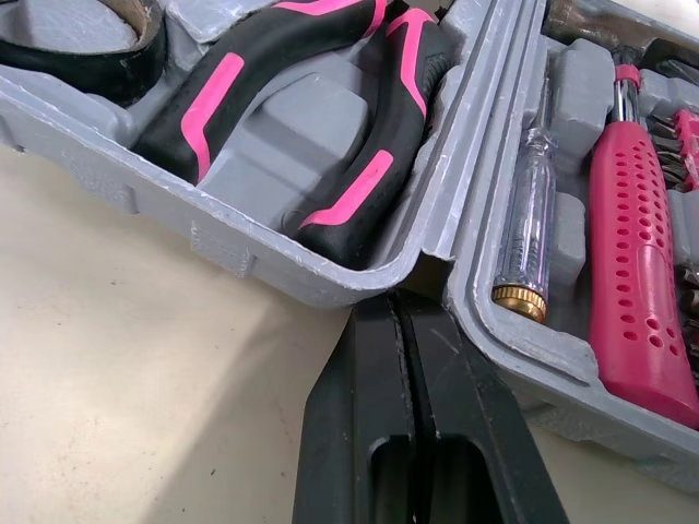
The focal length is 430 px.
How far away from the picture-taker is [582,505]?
3.46 inches

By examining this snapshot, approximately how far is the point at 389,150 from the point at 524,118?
0.165 ft

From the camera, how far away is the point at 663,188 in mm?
119

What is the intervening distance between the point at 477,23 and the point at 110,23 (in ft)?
0.350

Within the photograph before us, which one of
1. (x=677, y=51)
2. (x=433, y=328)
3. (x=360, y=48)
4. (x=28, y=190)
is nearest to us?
(x=433, y=328)

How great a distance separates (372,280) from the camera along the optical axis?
7.6cm

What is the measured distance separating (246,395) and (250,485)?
0.66 inches

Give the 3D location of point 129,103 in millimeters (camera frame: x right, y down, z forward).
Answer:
(-50, -36, 93)

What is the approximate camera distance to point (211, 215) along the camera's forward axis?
0.071 meters

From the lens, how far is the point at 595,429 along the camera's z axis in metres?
0.080

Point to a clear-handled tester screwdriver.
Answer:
(523,230)

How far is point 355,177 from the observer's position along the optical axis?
88 millimetres

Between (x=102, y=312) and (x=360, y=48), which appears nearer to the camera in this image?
(x=102, y=312)

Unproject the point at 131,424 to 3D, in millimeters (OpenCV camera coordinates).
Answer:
(-42, 30, 81)

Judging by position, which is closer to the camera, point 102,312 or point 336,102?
point 102,312

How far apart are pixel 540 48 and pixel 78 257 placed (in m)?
0.154

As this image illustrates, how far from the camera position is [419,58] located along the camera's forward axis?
11.6 cm

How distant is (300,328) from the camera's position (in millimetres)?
96
